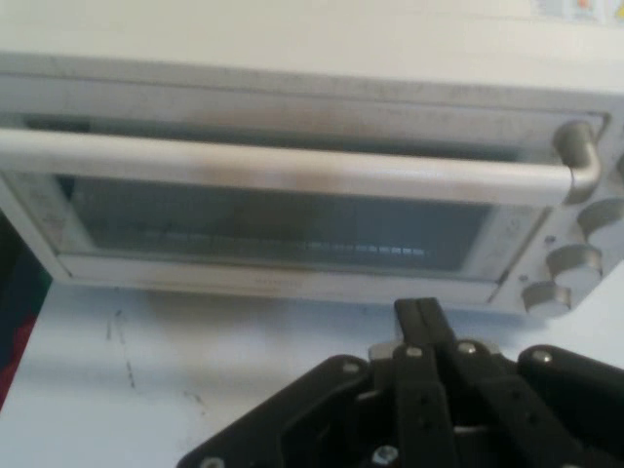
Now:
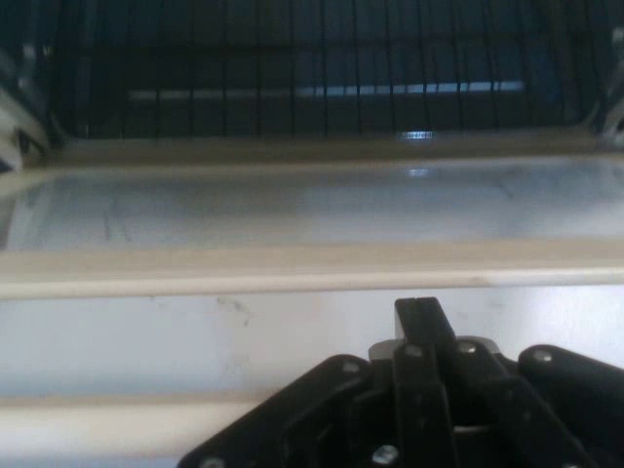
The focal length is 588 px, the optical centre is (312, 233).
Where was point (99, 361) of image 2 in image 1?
[82, 429]
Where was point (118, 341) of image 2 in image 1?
[99, 415]
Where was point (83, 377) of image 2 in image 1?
[66, 441]
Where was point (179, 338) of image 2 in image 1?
[148, 417]
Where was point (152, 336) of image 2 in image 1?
[126, 414]
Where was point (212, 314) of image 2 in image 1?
[176, 400]
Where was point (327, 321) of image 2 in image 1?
hidden
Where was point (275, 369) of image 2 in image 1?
hidden
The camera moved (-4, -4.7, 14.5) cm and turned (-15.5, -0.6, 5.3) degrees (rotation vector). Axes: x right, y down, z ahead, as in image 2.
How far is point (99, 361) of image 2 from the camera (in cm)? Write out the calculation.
Same point in image 1: (82, 429)
Lens distortion: small
Without the rotation = (82, 429) rotated by (15.5, 0.6, -5.3) degrees = (112, 282)
Shift in y = 282 - 361 = -79 px
Pixels from centre = 282 - 233 = 49 px
Depth = (focal length * move down - pixels from centre * move ahead) / shift = (588 * (-4.7) - 49 * 14.5) / (-79) = (-2763.6 - 710.5) / (-79) = -3474.1 / (-79) = 44.0 cm
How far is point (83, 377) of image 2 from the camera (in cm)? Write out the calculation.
Same point in image 1: (66, 441)
Lens distortion: small
Without the rotation = (66, 441) rotated by (15.5, 0.6, -5.3) degrees = (99, 293)
Shift in y = 293 - 377 = -84 px
Pixels from centre = 293 - 233 = 60 px
Depth = (focal length * move down - pixels from centre * move ahead) / shift = (588 * (-4.7) - 60 * 14.5) / (-84) = (-2763.6 - 870) / (-84) = -3633.6 / (-84) = 43.3 cm
